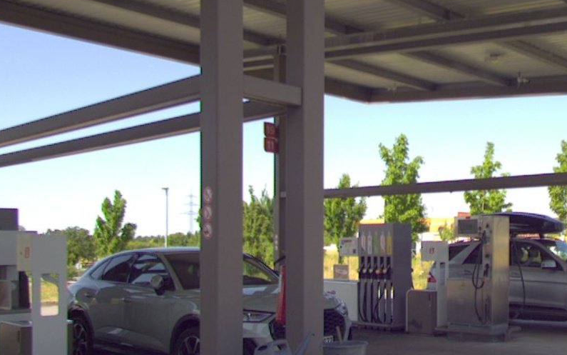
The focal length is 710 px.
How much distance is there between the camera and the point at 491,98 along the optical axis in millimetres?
18017

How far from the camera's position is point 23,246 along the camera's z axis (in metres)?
7.38

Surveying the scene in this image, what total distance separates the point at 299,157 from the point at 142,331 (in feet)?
13.6

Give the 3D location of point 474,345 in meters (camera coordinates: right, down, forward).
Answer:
(3.00, 2.57, 10.80)

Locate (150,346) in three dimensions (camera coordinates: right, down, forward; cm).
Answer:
(-145, 181, 809)

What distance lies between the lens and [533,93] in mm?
16801

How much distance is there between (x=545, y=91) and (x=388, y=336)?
7.66 metres

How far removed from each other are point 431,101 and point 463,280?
8.68 m

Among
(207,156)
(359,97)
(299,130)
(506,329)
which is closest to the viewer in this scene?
(207,156)

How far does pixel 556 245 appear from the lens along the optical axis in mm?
12513

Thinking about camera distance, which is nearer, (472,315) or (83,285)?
(83,285)

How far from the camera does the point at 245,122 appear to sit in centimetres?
456

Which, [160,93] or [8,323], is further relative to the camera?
[8,323]

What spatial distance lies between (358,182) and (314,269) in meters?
33.9

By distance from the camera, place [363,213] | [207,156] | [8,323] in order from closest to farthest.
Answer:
[207,156] < [8,323] < [363,213]

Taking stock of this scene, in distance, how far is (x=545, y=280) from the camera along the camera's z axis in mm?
12006

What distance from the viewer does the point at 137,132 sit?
22.1 feet

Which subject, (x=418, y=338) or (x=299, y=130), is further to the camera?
(x=418, y=338)

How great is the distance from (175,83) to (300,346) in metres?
3.34

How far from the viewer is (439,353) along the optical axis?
9960 mm

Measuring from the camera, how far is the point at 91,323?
919 centimetres

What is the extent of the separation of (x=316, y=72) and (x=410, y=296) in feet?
26.5

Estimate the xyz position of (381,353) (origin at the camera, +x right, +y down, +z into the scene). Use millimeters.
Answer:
(1419, 2495, 10202)
